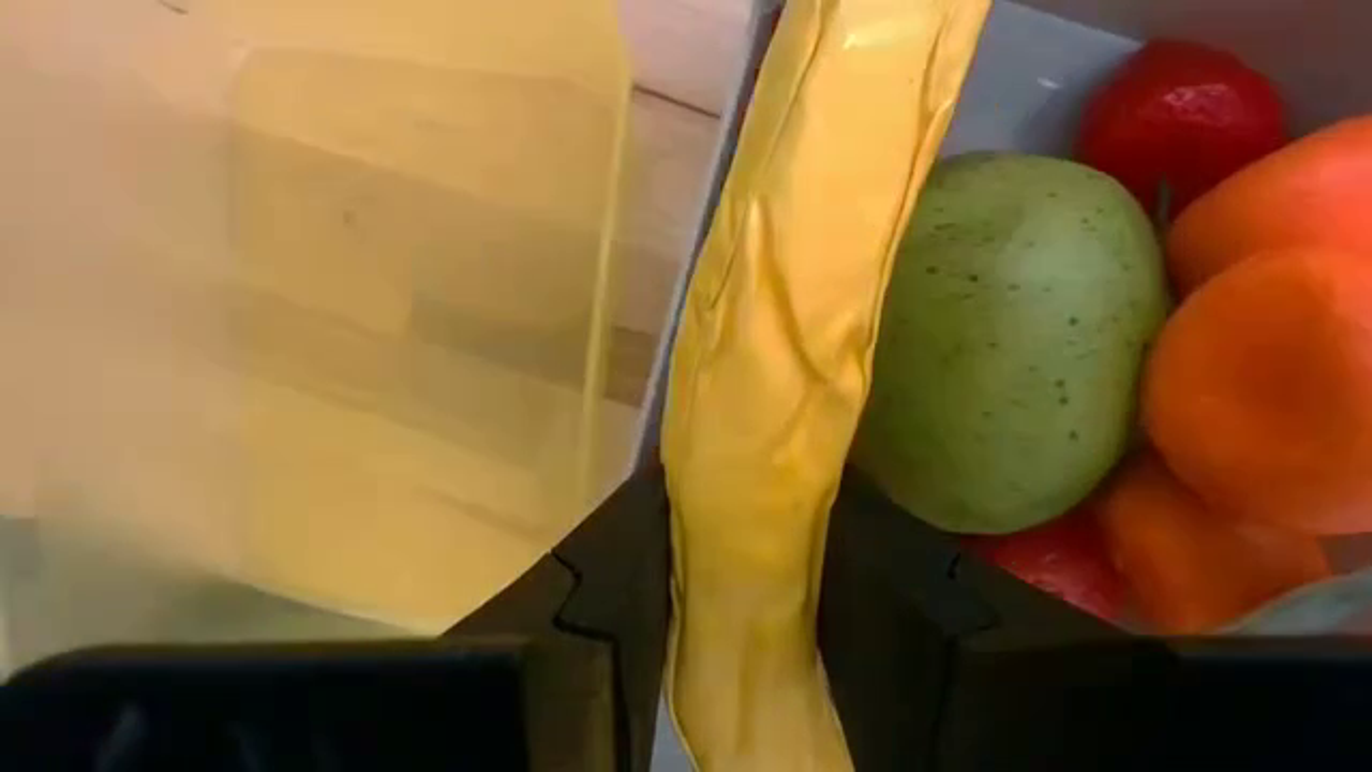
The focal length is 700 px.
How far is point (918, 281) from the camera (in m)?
0.125
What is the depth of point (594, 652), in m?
0.053
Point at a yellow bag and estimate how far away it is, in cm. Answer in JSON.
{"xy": [869, 56], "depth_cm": 8.1}
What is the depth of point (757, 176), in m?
0.085
